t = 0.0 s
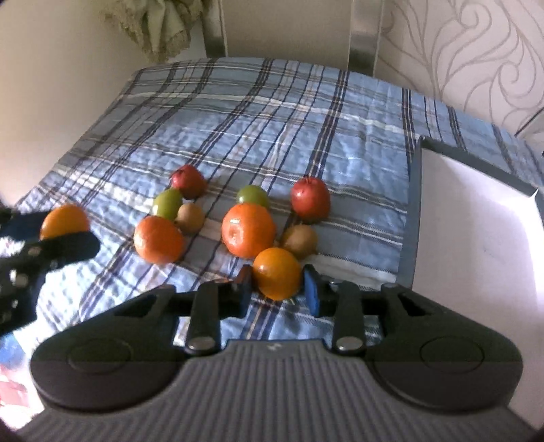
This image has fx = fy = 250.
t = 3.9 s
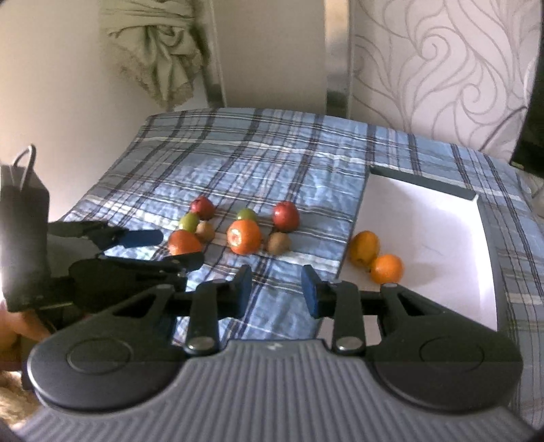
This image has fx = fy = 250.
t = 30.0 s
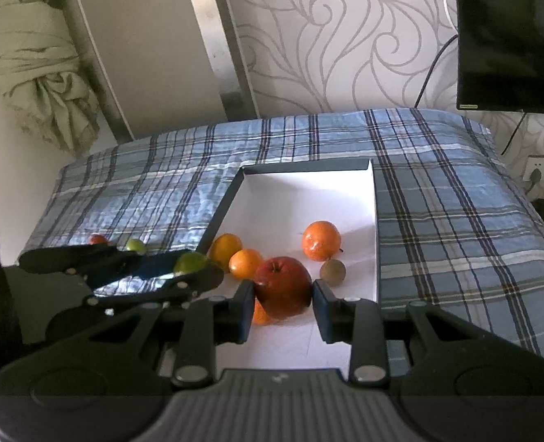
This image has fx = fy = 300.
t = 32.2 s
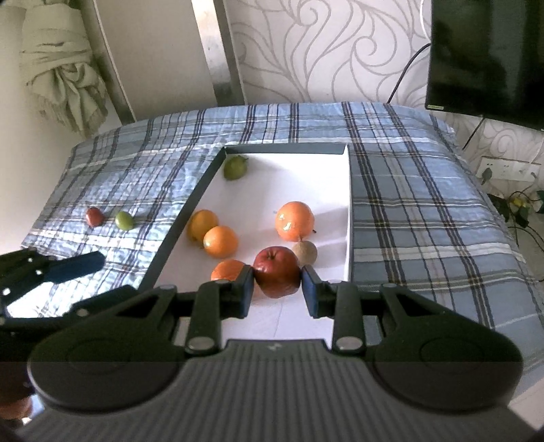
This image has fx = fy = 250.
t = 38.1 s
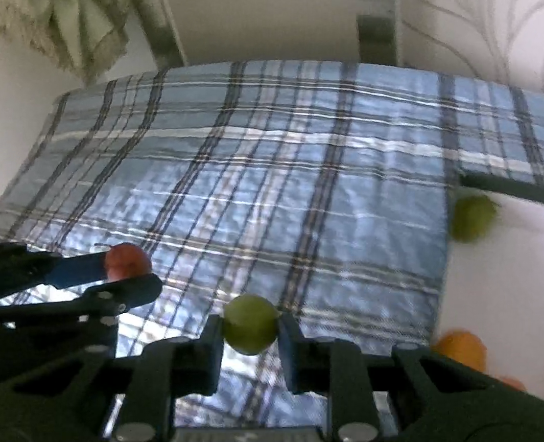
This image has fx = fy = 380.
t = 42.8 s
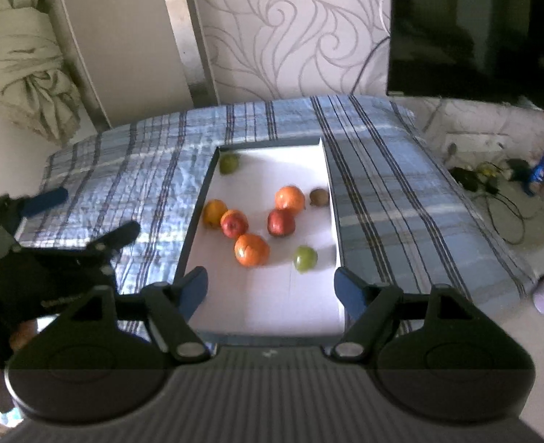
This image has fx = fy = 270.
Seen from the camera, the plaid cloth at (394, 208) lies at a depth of 34.7 cm.
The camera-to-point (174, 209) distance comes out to 39.8 cm.
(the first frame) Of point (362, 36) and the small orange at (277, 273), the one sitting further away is point (362, 36).
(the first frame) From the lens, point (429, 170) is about 22.2 cm away.
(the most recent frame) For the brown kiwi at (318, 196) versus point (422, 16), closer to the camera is the brown kiwi at (318, 196).
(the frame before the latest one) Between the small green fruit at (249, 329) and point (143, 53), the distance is 57.9 cm.
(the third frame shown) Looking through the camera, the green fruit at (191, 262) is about 23.6 cm away.
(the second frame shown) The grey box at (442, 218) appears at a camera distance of 28.7 cm.
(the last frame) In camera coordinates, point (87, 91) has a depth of 56.6 cm.
